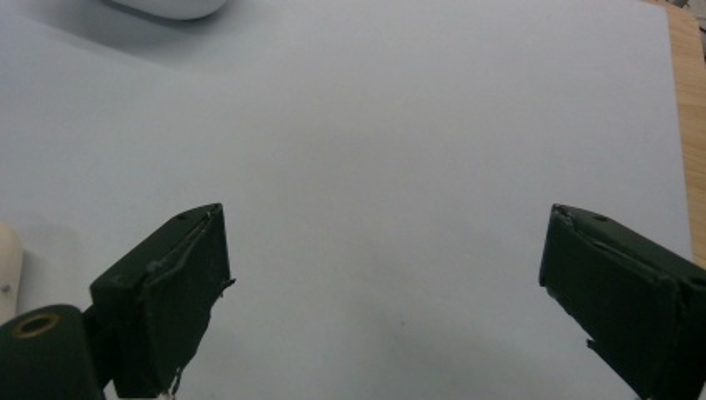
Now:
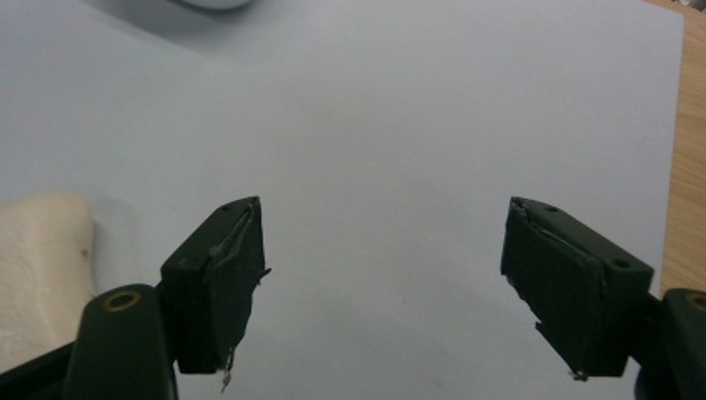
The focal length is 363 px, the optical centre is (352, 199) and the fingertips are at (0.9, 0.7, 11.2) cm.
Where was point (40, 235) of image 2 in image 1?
out of view
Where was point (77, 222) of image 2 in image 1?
[0, 252]
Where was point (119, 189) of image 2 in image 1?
[60, 213]
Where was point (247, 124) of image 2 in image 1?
[214, 135]
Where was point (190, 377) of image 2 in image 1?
out of view
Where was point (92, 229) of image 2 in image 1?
[21, 259]
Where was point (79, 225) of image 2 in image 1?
[4, 256]
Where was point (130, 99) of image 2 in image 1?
[81, 115]
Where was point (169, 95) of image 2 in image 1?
[126, 110]
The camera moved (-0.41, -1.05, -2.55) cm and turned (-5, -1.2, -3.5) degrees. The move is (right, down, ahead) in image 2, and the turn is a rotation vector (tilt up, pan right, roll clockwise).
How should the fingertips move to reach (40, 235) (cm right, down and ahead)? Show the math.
In image 1: out of view, so can't triangulate
Estimated depth: about 15.6 cm
Right of the camera = (x - centre x) * depth / focal length = (40 - 352) * 15.6 / 363 = -13.4 cm
Down from the camera = (y - centre y) * depth / focal length = (235 - 199) * 15.6 / 363 = 1.5 cm
From the fingertips = (right, down, depth) - fingertips = (-13.4, 1.5, 15.6) - (0.9, 0.7, 11.2) = (-14.3, 0.8, 4.4) cm
Between the fingers? no
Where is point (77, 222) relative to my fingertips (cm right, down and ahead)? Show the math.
In image 1: (0, 252)
Lens distortion: small
Without the rotation = (0, 252) rotated by (5, 1.2, 3.5) degrees = (15, 199)
Parallax in x = 15 - 77 = -62 px
Pixels from centre = 15 - 352 = -337 px
Depth = (focal length * move right - pixels from centre * move ahead) / parallax = (363 * (-0.41) - (-337) * (-2.55)) / (-62) = (-148.83 - 859.35) / (-62) = -1008.18 / (-62) = 16.3 cm
Right of the camera: about -12.5 cm
Down from the camera: about 1.0 cm
From the fingertips = (right, down, depth) - fingertips = (-12.5, 1.0, 16.3) - (0.9, 0.7, 11.2) = (-13.4, 0.3, 5.1) cm
Between the fingers? no
